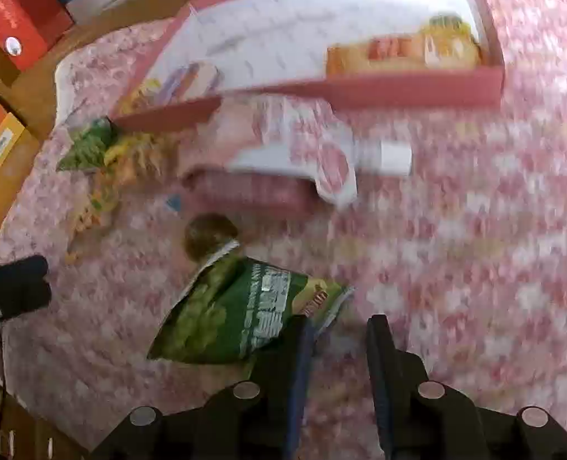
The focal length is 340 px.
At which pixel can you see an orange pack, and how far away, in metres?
(402, 54), 0.169 metres

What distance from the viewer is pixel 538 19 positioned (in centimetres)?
17.2

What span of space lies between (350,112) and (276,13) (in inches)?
6.89

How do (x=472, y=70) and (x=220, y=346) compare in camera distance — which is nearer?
(x=220, y=346)

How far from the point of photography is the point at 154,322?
6.55 inches

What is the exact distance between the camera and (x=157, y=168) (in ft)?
0.688

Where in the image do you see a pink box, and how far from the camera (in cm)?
(396,90), 16.6 cm

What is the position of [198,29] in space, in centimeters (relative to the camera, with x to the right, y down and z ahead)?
(-9.9, -21.1, 31.2)

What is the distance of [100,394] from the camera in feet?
0.519

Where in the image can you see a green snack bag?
[241, 315]

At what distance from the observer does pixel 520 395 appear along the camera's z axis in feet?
0.290

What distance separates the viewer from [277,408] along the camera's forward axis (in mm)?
74

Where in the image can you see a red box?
(21, 15)

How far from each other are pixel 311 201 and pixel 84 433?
0.188 m

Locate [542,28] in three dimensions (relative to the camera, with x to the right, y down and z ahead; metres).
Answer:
(0.186, -0.158, 0.168)

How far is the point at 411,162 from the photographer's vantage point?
15.4 centimetres

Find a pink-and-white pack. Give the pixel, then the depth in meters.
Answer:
(285,154), 0.136 meters

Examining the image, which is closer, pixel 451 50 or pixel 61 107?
pixel 451 50

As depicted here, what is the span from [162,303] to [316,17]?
25.1 centimetres

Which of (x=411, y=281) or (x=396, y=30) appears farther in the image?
(x=396, y=30)

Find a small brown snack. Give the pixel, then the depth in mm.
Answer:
[210,234], 179 mm

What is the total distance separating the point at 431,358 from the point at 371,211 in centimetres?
7.0

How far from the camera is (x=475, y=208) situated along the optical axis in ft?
0.436
